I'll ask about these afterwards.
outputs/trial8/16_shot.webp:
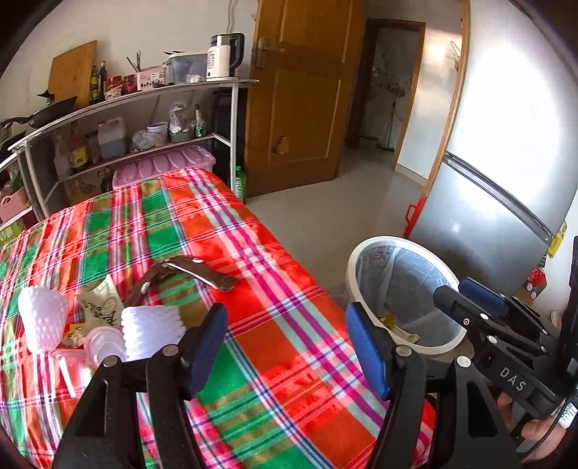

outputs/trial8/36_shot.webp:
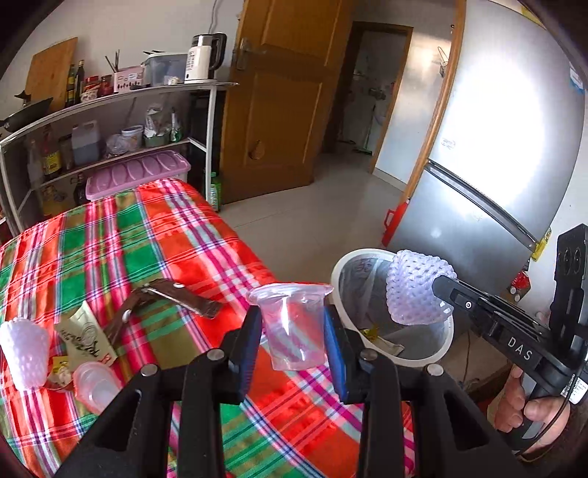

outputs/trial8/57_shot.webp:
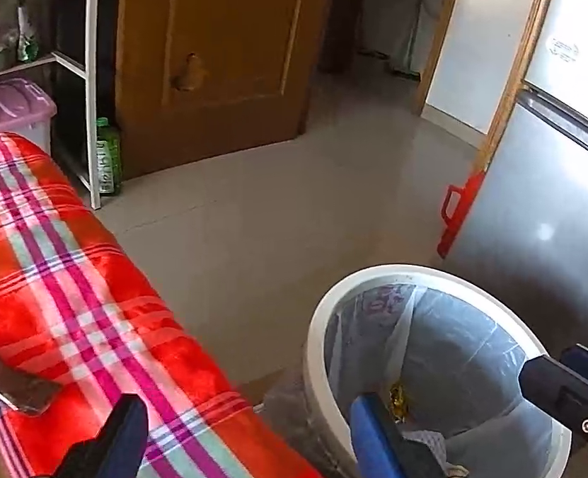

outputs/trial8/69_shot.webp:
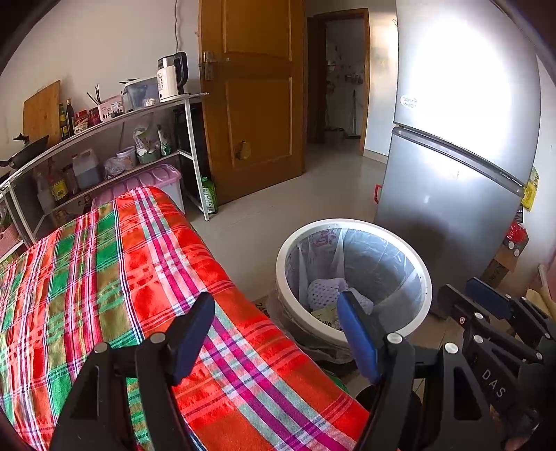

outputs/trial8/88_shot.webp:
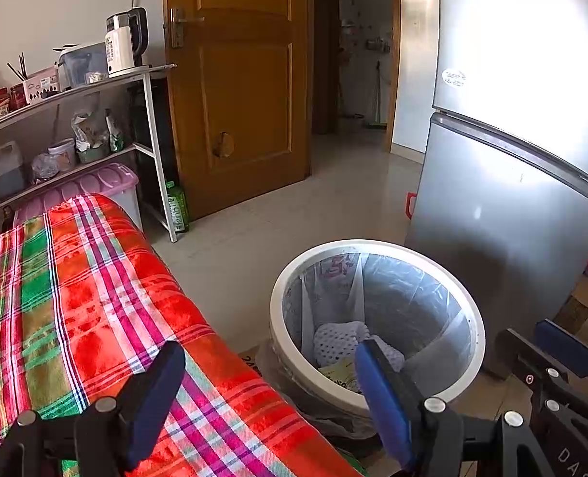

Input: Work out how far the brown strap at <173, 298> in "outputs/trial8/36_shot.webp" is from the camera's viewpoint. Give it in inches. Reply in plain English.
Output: The camera is 7.8 inches from the brown strap at <173, 298> in "outputs/trial8/36_shot.webp".
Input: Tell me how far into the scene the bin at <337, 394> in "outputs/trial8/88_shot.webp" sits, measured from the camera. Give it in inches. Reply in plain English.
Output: Maybe 8.2 inches.
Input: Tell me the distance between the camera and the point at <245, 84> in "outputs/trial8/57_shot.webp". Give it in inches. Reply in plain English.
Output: The point at <245, 84> in "outputs/trial8/57_shot.webp" sits about 54.9 inches away.
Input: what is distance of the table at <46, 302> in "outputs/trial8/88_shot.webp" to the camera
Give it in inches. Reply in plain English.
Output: 8.3 inches from the camera.
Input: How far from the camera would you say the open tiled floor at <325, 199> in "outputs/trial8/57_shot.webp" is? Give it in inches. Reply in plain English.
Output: The open tiled floor at <325, 199> in "outputs/trial8/57_shot.webp" sits about 56.6 inches away.
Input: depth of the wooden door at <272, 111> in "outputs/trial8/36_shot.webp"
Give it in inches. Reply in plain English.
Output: I'd estimate 43.0 inches.
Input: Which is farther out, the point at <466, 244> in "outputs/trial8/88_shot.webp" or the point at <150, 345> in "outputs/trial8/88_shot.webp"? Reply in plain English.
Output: The point at <466, 244> in "outputs/trial8/88_shot.webp" sits farther back.
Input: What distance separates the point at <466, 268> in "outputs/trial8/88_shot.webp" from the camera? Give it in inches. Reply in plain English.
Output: It's roughly 25.5 inches from the lens.
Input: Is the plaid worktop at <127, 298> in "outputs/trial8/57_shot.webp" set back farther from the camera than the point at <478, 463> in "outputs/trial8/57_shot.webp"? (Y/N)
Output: N
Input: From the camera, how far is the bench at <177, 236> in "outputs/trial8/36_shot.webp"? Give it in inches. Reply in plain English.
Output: Depth: 11.1 inches.
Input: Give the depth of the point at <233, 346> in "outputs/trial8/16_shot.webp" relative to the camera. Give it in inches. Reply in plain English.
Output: The depth is 6.9 inches.
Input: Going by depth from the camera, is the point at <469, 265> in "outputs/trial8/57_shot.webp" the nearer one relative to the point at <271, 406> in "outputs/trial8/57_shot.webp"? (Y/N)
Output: N
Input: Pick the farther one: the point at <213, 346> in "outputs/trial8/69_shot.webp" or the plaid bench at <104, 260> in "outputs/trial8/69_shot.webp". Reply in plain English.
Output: Probably the plaid bench at <104, 260> in "outputs/trial8/69_shot.webp".
